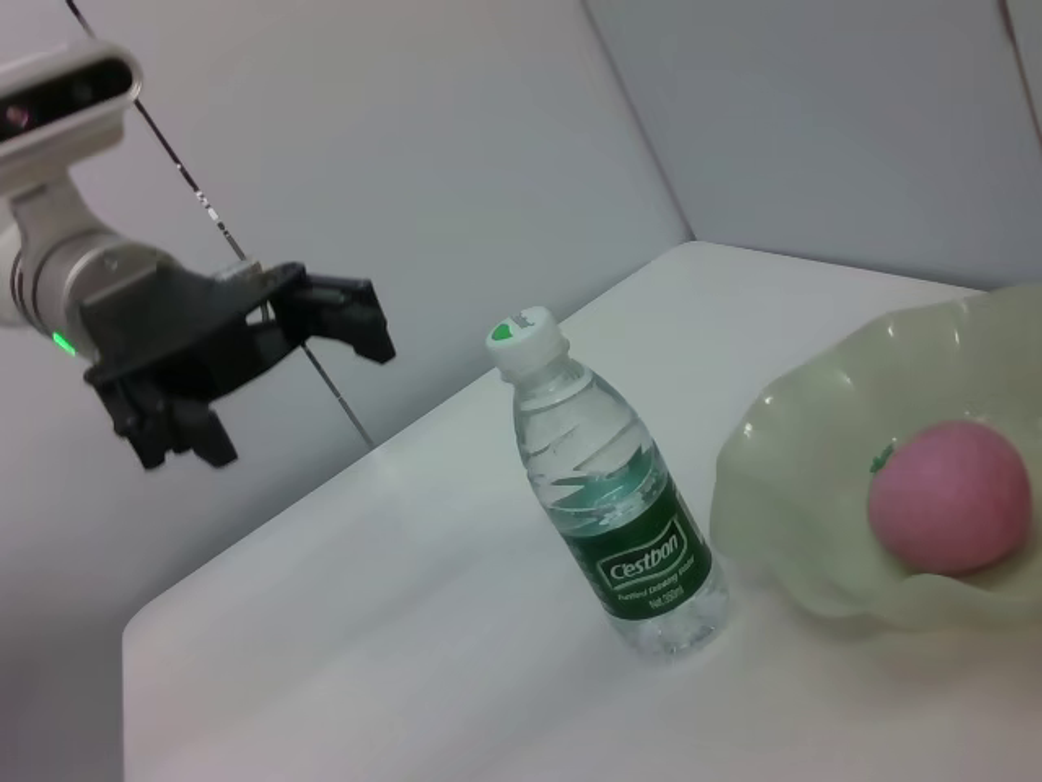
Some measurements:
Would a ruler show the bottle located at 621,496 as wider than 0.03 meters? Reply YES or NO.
YES
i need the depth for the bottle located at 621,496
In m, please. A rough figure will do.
about 0.43 meters
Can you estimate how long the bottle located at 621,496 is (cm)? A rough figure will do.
about 18 centimeters
